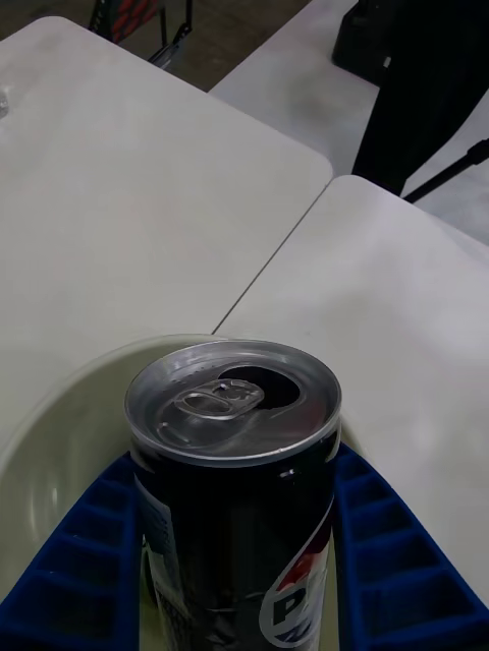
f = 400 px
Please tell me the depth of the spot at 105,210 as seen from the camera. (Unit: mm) It's about 552 mm away.
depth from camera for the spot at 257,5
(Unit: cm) The spot at 257,5 sits about 214.7 cm away.
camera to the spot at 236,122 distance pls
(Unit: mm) Roughly 639 mm.
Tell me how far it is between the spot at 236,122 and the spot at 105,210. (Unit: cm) 26.0 cm
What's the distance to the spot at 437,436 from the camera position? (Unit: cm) Its depth is about 45.9 cm.
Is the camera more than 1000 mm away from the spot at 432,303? no
